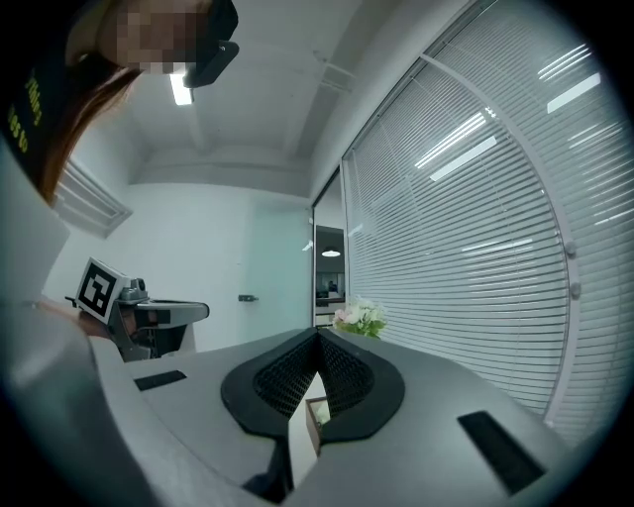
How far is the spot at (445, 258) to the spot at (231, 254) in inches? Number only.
77

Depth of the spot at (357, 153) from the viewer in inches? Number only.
45

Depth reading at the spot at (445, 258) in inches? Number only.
19

